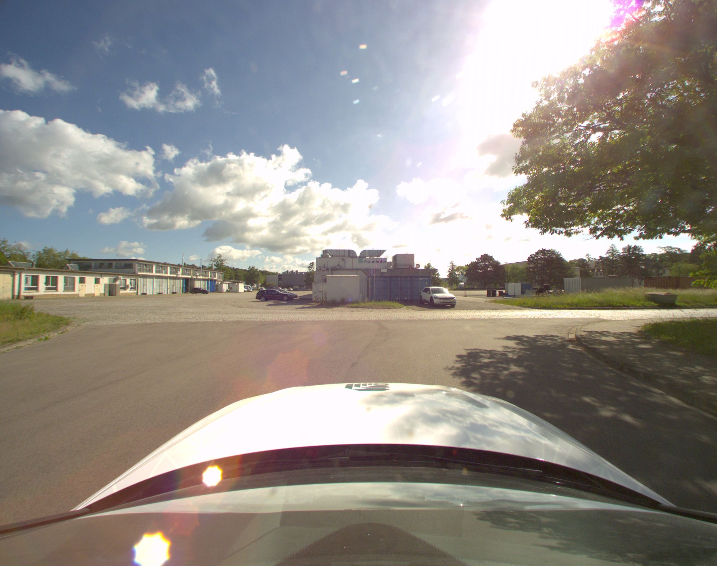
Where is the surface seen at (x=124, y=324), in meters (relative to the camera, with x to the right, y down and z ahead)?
(-10.63, 1.89, 11.95)

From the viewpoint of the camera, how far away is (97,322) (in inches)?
528

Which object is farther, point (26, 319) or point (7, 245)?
point (7, 245)

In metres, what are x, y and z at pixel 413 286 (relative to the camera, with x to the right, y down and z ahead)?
(4.98, 0.53, 26.55)

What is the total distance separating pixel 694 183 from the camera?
22.8 feet

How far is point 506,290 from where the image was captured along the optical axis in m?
37.6

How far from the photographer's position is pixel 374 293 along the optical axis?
2617cm

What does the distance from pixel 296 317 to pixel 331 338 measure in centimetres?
677

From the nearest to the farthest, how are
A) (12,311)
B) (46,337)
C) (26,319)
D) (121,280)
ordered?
(46,337)
(26,319)
(12,311)
(121,280)

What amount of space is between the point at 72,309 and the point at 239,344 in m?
23.8

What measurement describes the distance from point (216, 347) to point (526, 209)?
11.1m

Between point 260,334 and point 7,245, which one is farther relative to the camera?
point 7,245

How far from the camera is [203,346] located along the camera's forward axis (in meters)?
7.09

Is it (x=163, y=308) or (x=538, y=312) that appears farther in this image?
(x=163, y=308)

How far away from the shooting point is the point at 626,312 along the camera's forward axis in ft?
53.4

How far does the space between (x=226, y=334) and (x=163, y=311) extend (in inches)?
523

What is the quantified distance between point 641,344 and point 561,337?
1.91 m

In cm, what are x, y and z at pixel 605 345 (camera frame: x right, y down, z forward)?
(583, 154, 647)

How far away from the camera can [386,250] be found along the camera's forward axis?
32991 mm

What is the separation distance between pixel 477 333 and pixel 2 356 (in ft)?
41.4

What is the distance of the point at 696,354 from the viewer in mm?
5347

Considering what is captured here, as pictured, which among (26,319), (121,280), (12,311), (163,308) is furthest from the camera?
(121,280)

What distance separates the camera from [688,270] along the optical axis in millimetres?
12425
